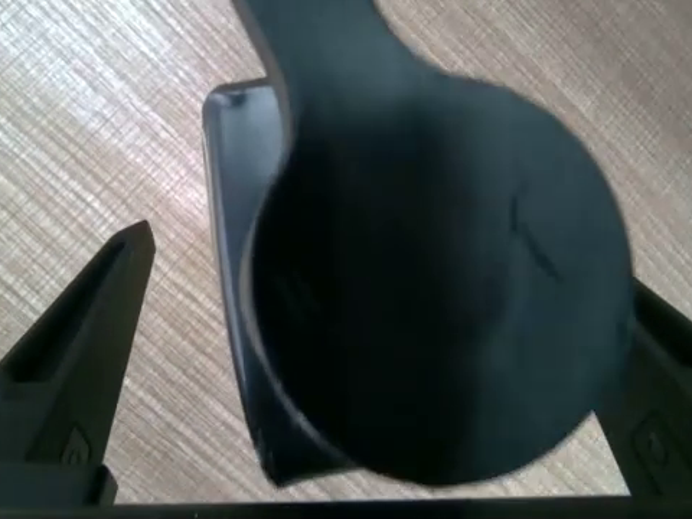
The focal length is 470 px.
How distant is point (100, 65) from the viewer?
0.505 ft

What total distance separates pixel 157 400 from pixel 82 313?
8.5 centimetres

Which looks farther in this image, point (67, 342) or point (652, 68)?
point (652, 68)

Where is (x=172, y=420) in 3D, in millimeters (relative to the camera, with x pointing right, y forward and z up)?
(-62, 162, -57)

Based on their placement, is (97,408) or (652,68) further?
(652,68)

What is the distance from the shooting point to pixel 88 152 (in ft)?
0.512

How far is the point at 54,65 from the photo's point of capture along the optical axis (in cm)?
15.0

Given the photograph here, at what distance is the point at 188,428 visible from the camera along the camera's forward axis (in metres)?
0.164

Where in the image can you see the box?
(225,274)

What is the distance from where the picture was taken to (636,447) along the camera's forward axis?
90 mm

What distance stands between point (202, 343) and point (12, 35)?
124 mm

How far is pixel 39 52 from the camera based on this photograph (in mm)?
148

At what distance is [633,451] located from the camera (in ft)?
0.300

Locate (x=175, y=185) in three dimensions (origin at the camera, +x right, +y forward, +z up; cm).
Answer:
(-6.2, 16.5, 2.7)

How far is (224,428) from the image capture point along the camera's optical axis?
168 millimetres

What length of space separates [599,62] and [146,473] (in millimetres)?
227

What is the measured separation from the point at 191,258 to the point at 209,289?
0.013m
